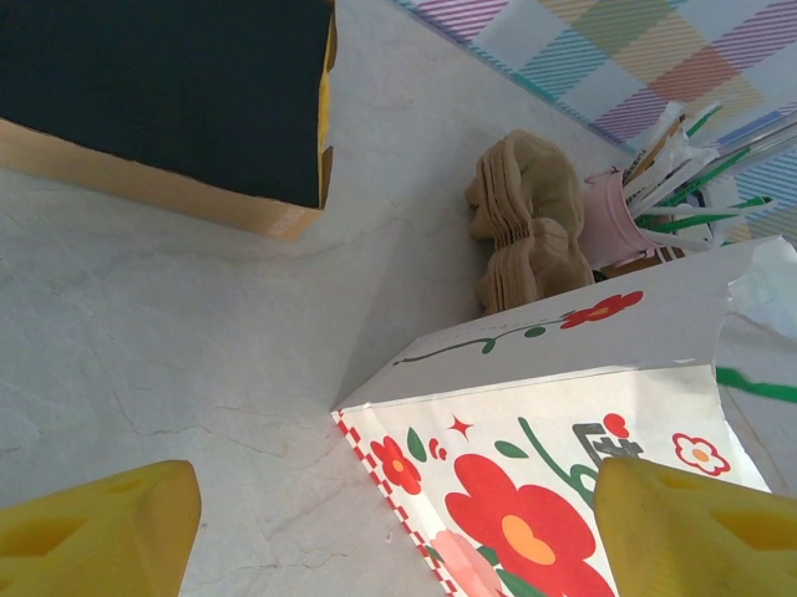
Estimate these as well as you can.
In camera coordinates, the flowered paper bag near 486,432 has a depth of 24.7 cm.
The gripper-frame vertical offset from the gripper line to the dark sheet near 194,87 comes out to 5.8 cm up.
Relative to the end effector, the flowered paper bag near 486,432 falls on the right.
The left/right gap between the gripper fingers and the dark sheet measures 13.4 cm to the left.
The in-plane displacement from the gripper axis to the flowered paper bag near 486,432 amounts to 4.7 cm to the right and 9.6 cm down.
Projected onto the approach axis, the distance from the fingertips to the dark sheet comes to 29.3 cm.
